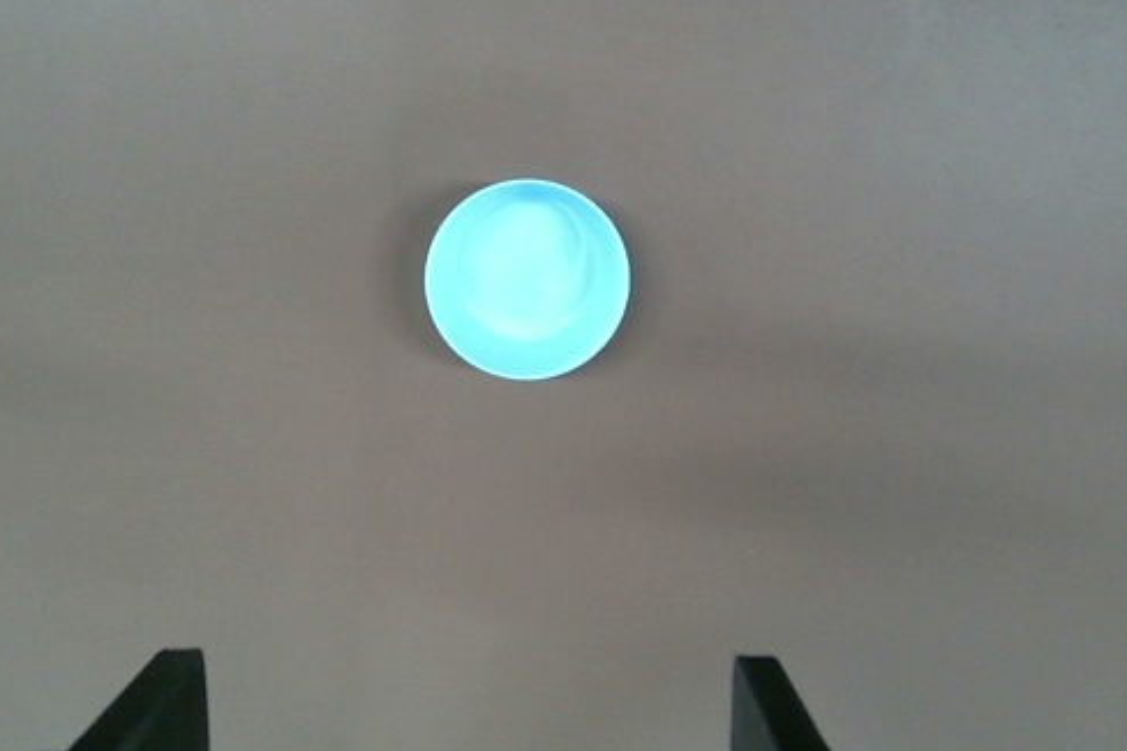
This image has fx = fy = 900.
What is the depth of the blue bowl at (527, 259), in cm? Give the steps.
True size ≈ 12.1 cm
Opposite edges: (455, 351), (599, 208)
Apparent size = √((599 − 455)² + (351 − 208)²) = 203 px
Distance = focal length × true size / apparent size = 900 × 12.1 / 203 = 53.6 cm
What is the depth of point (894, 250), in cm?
56.7
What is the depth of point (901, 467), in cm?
60.8
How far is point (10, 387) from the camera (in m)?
0.57
